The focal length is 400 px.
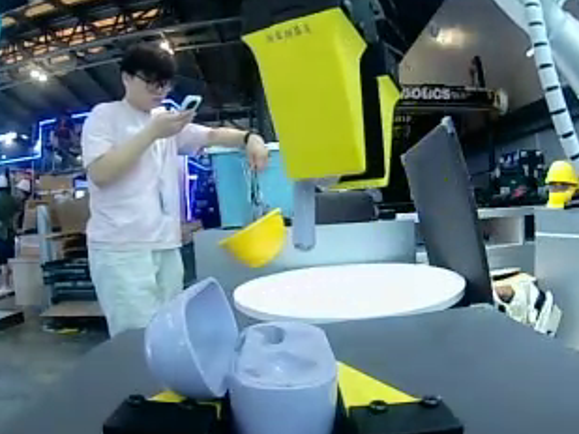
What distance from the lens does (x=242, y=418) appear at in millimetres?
85

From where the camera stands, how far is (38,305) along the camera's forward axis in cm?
316.3

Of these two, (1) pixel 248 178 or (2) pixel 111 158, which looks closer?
(2) pixel 111 158

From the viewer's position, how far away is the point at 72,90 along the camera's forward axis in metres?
5.616

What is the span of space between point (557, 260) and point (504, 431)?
6.324 ft

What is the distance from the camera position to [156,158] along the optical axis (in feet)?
4.252

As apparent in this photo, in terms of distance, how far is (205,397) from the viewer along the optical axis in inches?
3.47

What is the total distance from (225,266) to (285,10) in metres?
1.332

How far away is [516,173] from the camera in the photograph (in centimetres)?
439.6

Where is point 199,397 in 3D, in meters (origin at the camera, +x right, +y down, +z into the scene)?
(-0.022, 0.044, 0.088)

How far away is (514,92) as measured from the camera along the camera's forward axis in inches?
196.37

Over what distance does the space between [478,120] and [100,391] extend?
244.75 inches

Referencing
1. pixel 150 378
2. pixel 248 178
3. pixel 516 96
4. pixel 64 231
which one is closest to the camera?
pixel 150 378

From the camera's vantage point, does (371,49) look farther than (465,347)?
No

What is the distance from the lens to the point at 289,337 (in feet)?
0.340

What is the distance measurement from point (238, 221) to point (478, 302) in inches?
35.52

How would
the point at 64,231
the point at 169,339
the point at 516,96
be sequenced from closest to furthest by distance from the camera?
1. the point at 169,339
2. the point at 64,231
3. the point at 516,96

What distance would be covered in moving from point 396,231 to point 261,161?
574mm

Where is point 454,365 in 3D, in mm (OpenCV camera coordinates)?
(200, 180, 425)

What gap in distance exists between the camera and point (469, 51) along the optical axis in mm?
5240

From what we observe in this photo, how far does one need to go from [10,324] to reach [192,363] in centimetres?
363.6

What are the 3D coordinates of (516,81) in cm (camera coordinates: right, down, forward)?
(333.3, -198.7, 486.2)

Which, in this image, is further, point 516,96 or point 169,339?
point 516,96
